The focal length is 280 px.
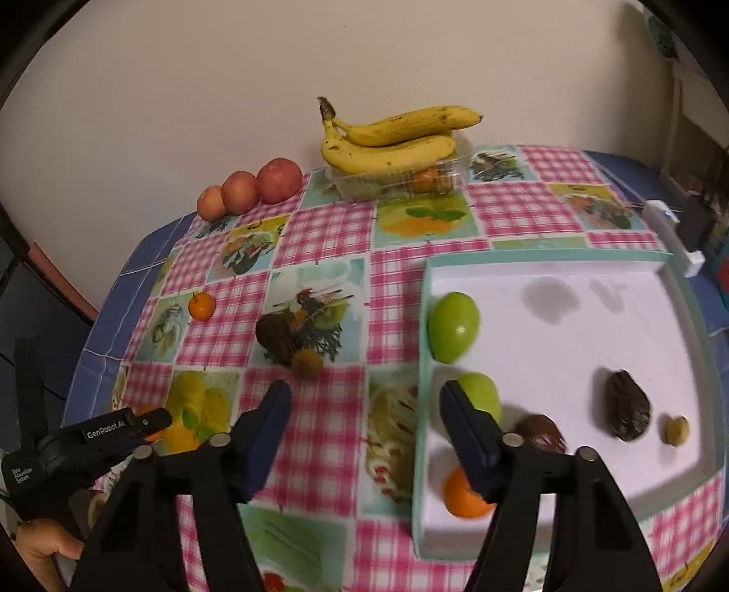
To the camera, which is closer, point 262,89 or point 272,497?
point 272,497

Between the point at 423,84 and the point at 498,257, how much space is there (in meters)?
0.32

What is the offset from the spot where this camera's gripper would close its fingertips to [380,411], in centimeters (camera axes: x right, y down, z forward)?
(1.2, 3.8, 7.2)

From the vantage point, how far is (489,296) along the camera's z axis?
0.23 m

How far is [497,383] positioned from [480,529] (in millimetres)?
107

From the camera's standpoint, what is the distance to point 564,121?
0.980 ft

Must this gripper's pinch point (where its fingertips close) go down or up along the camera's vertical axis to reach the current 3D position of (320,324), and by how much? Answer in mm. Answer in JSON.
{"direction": "up", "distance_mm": 25}

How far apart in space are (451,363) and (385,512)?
0.390 ft

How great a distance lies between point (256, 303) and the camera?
30.1cm

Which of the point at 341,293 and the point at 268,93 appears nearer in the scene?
the point at 341,293

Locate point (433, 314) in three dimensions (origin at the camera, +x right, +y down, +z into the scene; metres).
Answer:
(0.050, 0.001, 0.196)

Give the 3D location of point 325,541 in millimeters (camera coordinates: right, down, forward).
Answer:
(-28, 166, 152)

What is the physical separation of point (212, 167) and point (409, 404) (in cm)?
56.7

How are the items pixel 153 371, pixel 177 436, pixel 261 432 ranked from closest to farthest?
1. pixel 261 432
2. pixel 177 436
3. pixel 153 371

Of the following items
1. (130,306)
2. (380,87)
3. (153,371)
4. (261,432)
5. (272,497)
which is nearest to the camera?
(261,432)

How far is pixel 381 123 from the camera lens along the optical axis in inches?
11.57

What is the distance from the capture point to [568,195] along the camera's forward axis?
0.884ft

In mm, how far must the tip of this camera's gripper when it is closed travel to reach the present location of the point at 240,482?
76

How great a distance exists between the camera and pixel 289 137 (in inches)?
16.23

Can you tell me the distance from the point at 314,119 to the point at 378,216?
0.24m

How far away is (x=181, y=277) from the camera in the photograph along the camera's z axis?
15.12 inches

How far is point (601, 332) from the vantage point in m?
0.17

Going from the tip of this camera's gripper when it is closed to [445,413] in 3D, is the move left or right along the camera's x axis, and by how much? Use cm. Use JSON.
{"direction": "right", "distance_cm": 3.0}

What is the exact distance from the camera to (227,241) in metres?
0.39

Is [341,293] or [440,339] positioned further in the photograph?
[341,293]

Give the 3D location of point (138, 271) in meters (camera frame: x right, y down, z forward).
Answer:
(-0.521, -0.097, 0.487)

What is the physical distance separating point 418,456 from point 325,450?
7.7 centimetres
